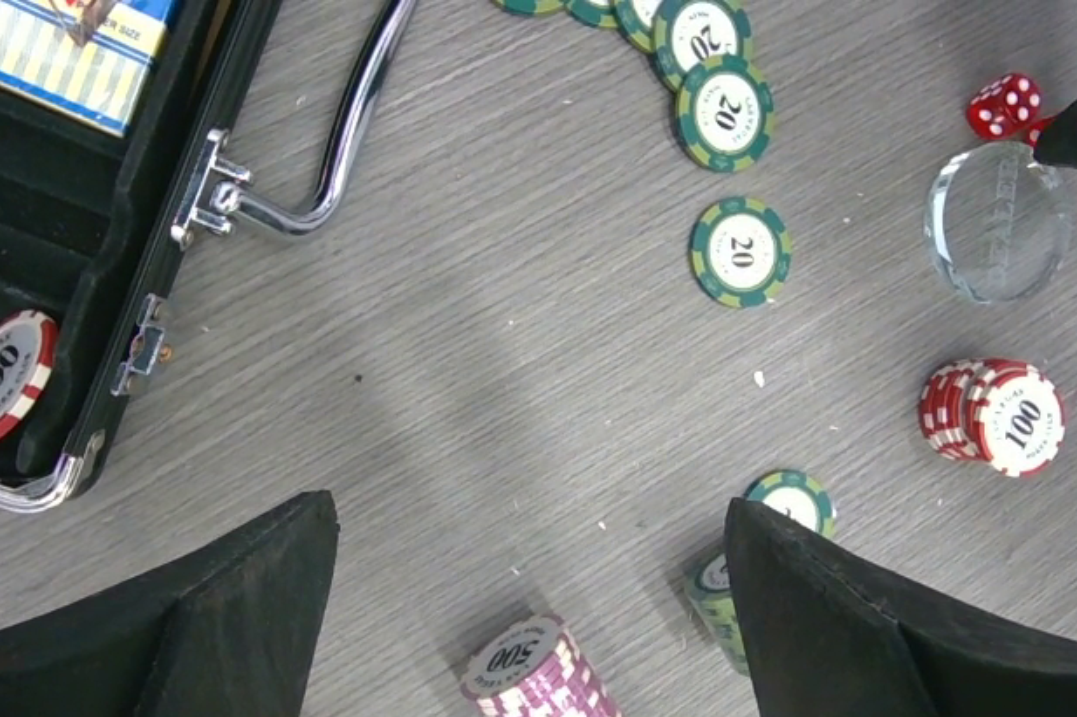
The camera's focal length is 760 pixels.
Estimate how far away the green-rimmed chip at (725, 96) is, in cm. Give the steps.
Physical size ≈ 4.0 cm
Endpoints: (725, 56), (725, 171)
Apparent size = 171 − 56 = 115 px
Distance from the camera = focal length × physical size / apparent size = 760 × 4.0 / 115 = 26.4 cm
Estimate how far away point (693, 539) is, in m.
0.28
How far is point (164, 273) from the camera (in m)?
0.21
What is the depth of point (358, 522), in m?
0.25
